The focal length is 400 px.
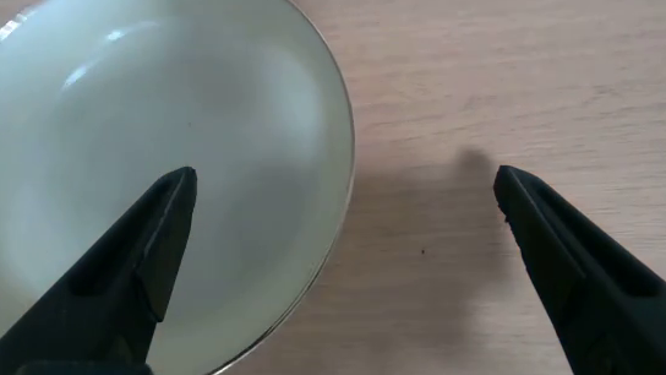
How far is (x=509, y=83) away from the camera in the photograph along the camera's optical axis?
152 mm

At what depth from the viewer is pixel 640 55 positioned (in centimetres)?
14.9

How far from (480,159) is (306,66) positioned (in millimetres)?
73

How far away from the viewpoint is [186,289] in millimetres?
149

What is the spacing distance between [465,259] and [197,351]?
96 millimetres

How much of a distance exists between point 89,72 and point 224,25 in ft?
0.202

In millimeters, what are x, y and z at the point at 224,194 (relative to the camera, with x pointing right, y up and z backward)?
(-43, -3, -156)

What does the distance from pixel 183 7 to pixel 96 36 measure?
0.038 meters

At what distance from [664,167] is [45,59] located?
0.234 meters

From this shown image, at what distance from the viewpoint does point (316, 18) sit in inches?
6.45

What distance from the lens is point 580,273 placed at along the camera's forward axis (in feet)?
0.276

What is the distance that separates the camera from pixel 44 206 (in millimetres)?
155

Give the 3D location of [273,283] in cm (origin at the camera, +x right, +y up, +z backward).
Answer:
(-2.1, -3.3, -13.8)

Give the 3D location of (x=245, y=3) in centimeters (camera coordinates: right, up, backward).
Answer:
(-3.4, 7.2, -15.5)

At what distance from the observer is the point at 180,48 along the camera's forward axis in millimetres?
164

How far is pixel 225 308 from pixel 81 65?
0.118 meters

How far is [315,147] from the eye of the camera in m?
0.150

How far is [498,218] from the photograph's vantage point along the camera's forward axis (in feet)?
0.469
